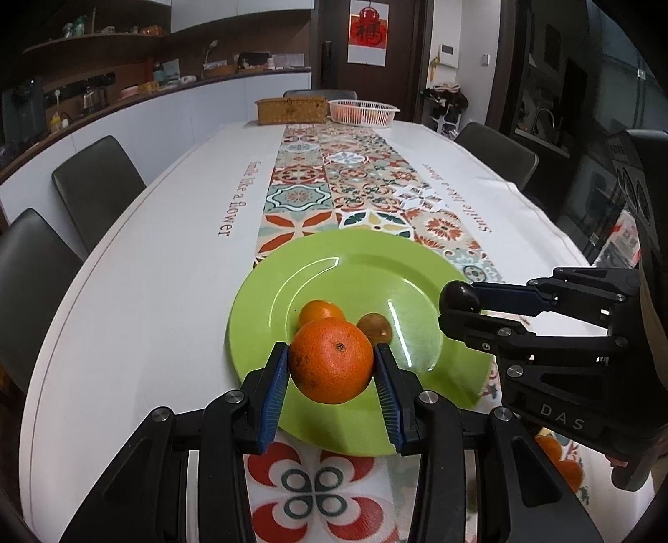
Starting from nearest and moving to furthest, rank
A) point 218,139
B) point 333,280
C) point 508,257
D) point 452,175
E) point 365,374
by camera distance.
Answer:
point 365,374
point 333,280
point 508,257
point 452,175
point 218,139

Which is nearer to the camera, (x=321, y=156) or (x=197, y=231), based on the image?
(x=197, y=231)

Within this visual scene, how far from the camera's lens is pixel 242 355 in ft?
0.549

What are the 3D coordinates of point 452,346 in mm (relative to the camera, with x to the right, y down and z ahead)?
(99, 51, 188)

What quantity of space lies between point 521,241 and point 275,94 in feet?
5.751

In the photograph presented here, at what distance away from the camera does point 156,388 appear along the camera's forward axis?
159 mm

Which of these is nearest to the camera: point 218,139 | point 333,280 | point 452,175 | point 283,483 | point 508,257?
point 283,483

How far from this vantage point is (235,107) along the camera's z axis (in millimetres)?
1389

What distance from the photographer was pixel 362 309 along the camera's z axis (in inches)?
8.57

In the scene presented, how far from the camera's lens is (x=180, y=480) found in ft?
0.162

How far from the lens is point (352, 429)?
13.9cm

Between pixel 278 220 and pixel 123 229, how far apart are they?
0.907 ft

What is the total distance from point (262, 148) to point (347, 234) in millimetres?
438

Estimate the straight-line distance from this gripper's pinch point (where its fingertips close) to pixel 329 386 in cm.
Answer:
3.6

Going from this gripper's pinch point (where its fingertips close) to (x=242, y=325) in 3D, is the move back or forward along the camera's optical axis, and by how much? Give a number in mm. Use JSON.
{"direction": "forward", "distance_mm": 55}

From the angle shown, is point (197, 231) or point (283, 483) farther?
point (197, 231)

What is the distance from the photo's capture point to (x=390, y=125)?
0.797m

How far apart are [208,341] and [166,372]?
0.047 metres

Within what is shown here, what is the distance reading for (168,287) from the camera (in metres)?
0.234

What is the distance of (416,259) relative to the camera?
0.248 m

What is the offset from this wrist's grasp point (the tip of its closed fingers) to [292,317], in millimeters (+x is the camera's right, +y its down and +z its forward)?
(-31, -7, 77)

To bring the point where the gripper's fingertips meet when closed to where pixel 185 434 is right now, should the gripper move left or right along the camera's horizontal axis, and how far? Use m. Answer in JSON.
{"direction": "left", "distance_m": 0.045}

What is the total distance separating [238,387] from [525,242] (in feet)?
1.436

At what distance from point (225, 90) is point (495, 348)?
1.966m

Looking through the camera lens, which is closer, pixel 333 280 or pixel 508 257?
pixel 333 280

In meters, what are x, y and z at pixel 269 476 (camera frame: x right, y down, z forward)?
(-0.039, 0.123, 0.126)

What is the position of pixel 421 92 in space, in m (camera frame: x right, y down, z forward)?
(0.758, -1.613, 1.622)
